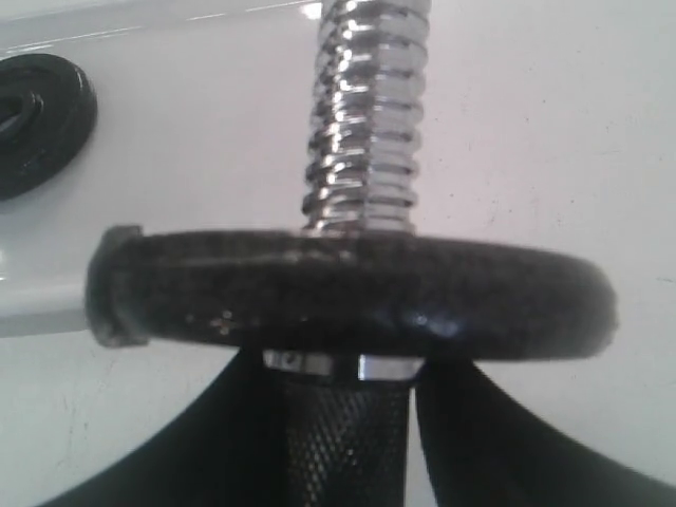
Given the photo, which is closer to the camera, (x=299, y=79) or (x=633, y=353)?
(x=633, y=353)

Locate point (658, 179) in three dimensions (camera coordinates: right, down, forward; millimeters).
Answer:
(132, -22, 216)

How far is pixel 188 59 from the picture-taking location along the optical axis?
281mm

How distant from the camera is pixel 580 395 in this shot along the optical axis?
6.88 inches

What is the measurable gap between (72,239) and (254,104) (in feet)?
0.341

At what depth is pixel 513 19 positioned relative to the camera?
0.275 meters

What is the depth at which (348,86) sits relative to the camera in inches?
3.68

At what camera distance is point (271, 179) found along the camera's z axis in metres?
0.233

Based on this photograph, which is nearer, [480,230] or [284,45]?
[480,230]

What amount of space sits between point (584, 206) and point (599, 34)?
0.108 meters

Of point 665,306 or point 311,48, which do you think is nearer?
point 665,306

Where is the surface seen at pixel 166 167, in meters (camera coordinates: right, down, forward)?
(-0.079, -0.030, 0.243)

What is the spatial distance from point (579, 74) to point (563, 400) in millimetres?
157

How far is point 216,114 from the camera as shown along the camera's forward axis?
25.8 cm

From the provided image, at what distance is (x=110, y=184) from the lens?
243mm

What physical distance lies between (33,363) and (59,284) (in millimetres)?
34

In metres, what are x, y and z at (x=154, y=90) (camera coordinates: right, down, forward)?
(-0.095, -0.074, 0.272)

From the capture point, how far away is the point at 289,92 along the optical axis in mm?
260

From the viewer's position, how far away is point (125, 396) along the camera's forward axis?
0.618ft

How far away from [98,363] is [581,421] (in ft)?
0.558

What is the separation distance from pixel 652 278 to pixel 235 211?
165 mm
